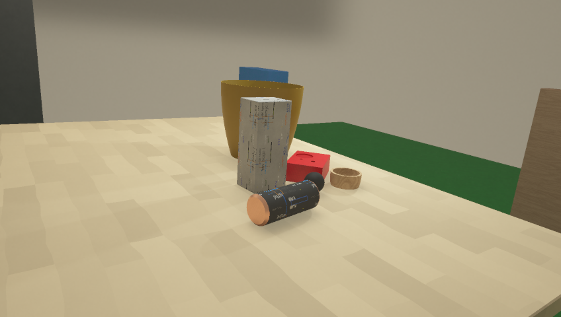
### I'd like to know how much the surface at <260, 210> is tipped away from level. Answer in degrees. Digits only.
90

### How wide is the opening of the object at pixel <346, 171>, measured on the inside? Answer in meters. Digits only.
0.06

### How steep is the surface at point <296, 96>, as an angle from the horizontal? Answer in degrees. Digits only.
88

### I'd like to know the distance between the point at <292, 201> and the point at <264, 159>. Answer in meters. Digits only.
0.15

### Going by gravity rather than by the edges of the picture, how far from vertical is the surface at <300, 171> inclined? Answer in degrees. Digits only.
0

